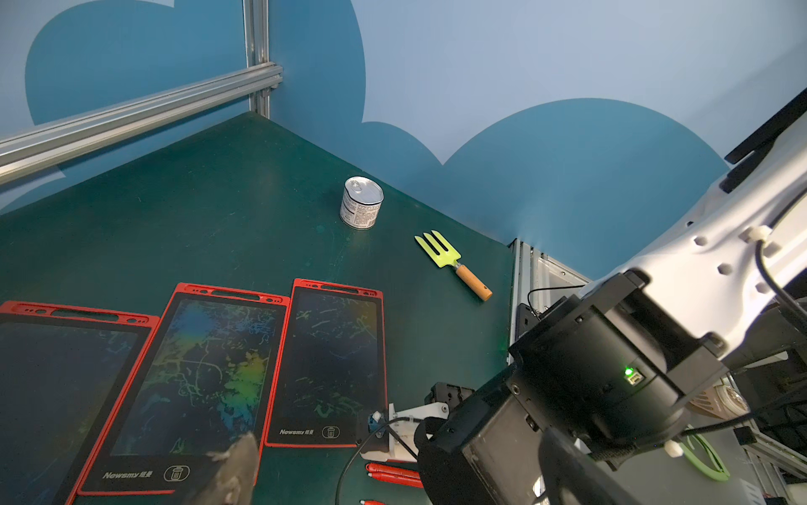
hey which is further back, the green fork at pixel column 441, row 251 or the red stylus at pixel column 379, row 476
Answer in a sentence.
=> When the green fork at pixel column 441, row 251 and the red stylus at pixel column 379, row 476 are compared by camera distance, the farther is the green fork.
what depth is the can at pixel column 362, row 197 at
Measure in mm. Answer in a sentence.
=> Relative to the camera, the can at pixel column 362, row 197 sits at a depth of 512 mm.
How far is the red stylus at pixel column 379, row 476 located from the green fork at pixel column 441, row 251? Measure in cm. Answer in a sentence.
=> The straight-line distance between the red stylus at pixel column 379, row 476 and the green fork at pixel column 441, row 251 is 37.8 cm.
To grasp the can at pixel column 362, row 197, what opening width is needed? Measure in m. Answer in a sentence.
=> Width-wise, the can at pixel column 362, row 197 comes in at 0.068 m.
